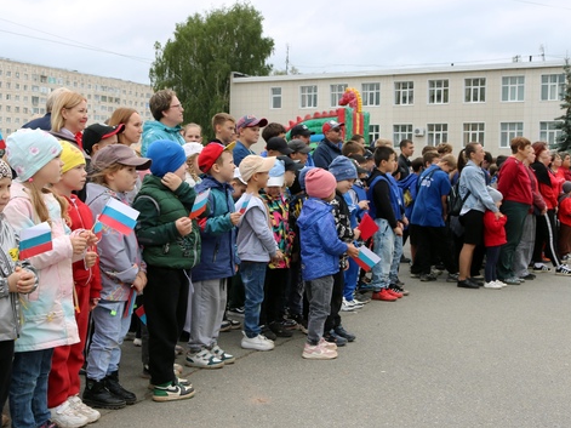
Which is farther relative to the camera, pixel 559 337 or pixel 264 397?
pixel 559 337

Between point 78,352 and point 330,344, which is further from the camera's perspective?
point 330,344

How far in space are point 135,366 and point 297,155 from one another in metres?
3.42

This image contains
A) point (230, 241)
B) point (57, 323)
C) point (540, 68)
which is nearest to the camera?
point (57, 323)

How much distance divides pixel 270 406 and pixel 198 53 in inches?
1947

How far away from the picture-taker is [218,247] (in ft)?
18.0

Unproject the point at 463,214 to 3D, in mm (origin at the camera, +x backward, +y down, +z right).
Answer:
(-9757, 0, 2558)

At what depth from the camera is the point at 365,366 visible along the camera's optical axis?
5.74m

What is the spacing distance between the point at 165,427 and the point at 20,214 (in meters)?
1.67

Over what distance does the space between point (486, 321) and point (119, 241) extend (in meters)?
4.62

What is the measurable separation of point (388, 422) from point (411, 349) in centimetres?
192

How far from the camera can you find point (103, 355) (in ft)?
15.1

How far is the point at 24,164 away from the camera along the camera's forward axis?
12.2 feet

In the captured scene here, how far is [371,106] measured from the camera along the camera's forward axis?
49.9 m

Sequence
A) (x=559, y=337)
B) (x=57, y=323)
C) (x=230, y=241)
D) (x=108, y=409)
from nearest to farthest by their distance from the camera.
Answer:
1. (x=57, y=323)
2. (x=108, y=409)
3. (x=230, y=241)
4. (x=559, y=337)

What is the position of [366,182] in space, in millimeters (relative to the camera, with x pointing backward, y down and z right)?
(-9018, -422, 1084)

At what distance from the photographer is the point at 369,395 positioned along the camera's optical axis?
4.97 m

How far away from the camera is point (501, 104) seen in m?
46.5

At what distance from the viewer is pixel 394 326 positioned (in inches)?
284

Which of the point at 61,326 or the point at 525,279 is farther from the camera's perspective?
the point at 525,279

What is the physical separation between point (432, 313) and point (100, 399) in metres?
4.49

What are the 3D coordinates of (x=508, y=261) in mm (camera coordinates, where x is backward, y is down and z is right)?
(-10292, 714, 3366)

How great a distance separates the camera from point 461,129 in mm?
47825
